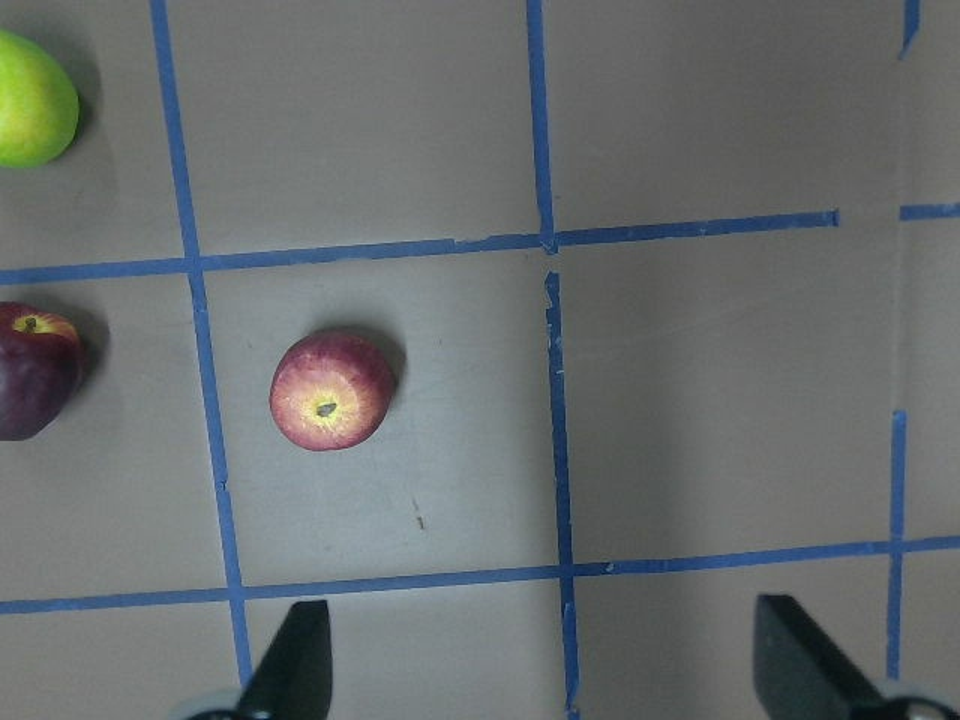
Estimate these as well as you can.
left or right: which way should the dark maroon apple seen at (33,371) move to be centred horizontally in the shot?
Answer:
right
Could you work out how the lime green apple seen at (30,99) must move to reach the red speckled apple seen at (333,390), in terms of the camera's left/right, up/down and forward/back? Answer in cm. Round it.
Answer:
17 centimeters right, 17 centimeters down and 1 centimeter forward
is the red speckled apple seen at (333,390) less than 20 centimeters across
True or false?
Answer:
true
Considering only the vertical axis of the image, is the lime green apple seen at (30,99) down or up from the dark maroon apple seen at (33,371)?
Answer:
up
